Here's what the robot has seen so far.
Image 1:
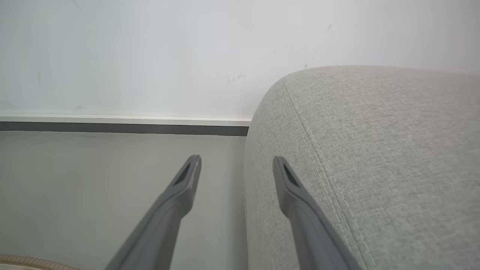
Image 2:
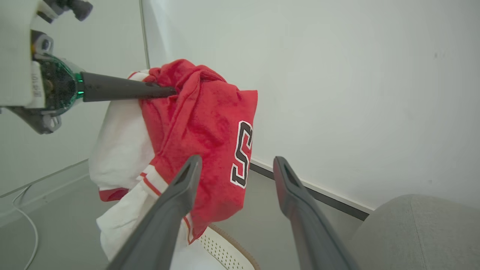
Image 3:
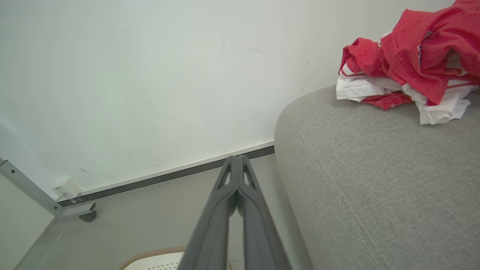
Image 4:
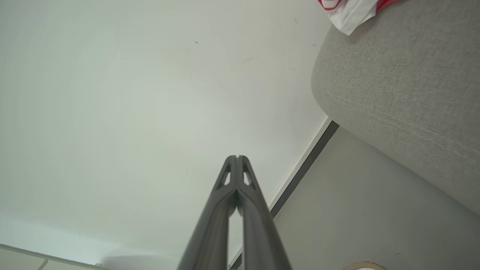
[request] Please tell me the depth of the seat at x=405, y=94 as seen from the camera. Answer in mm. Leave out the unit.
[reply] 171
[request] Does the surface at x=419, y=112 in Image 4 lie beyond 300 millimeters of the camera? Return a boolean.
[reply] false
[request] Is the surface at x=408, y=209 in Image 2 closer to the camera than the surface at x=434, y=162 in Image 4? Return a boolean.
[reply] false
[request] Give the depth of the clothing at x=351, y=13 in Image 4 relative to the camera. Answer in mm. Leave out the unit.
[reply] 213
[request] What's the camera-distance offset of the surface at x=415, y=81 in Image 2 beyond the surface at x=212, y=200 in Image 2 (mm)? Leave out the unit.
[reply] 275
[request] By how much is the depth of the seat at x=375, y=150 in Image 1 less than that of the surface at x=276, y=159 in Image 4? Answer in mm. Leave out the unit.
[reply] 581
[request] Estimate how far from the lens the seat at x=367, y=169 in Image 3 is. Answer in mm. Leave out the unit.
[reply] 211
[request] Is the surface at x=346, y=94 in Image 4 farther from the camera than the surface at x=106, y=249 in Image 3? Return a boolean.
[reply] false
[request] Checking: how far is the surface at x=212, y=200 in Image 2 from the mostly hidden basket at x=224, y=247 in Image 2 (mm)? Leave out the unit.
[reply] 319
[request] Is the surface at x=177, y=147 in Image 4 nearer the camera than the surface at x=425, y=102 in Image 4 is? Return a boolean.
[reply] false
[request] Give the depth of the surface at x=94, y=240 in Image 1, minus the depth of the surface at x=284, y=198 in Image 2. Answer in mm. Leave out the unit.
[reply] 271
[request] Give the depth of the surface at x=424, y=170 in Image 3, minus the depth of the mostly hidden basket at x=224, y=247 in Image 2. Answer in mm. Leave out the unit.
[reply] -244
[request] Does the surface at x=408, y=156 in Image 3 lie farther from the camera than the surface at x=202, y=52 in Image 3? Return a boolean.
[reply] false
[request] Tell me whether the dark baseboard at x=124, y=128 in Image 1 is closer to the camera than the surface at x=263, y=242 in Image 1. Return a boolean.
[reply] false
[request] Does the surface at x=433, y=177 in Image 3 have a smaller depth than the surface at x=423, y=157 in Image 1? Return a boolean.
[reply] false
